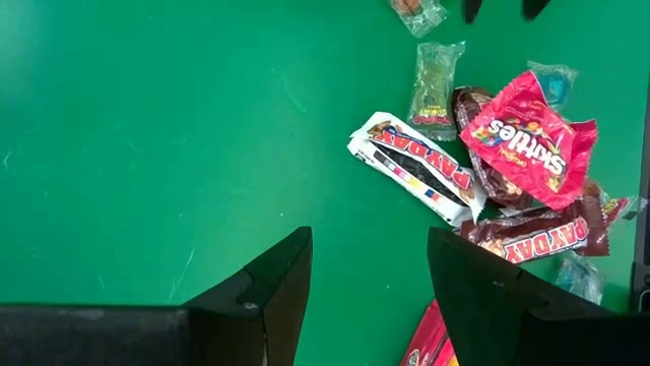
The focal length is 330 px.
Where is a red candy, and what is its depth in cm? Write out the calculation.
Pixel: (535, 147)
Endpoints: (490, 103), (585, 175)
Size in pixels = √((585 - 490)² + (175 - 103)²) = 119 px
Real size ≈ 7.7 cm
Distance = focal length · real size / size in pixels = 330 · 7.7 / 119 = 21.4 cm
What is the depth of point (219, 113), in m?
0.249
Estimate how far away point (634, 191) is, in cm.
23.9
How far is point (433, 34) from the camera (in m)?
0.267
